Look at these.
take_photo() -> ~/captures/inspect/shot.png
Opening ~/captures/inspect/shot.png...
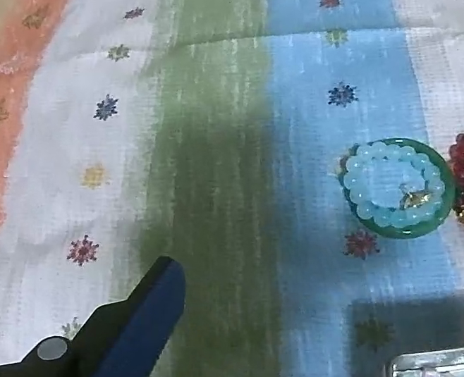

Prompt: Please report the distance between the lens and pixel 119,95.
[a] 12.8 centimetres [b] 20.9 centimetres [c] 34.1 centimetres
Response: c

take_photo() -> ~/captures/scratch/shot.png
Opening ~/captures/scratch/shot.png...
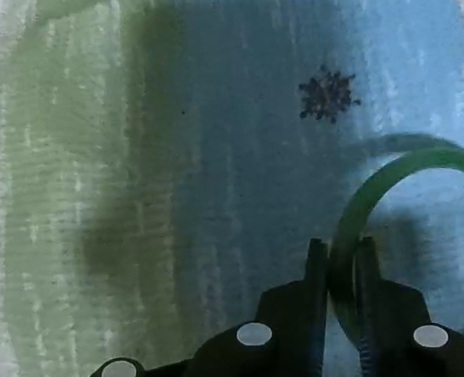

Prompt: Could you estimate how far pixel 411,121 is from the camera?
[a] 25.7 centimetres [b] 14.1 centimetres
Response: b

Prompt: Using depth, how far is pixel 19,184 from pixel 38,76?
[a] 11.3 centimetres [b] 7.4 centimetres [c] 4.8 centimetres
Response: c

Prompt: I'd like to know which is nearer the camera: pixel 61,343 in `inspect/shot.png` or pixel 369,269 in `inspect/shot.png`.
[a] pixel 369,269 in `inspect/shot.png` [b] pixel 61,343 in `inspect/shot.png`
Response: b

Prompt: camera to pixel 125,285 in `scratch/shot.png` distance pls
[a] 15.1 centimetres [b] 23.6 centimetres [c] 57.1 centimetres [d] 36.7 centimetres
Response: a

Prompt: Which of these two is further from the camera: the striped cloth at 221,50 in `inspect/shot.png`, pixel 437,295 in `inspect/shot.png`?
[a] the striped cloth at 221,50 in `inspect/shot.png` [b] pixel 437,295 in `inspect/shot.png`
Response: a

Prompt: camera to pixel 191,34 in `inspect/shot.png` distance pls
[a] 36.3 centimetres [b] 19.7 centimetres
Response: a

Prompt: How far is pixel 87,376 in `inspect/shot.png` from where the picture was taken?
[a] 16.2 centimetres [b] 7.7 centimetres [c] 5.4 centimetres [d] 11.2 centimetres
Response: b

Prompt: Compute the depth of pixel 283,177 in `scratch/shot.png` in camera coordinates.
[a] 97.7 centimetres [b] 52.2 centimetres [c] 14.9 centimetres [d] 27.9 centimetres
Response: c

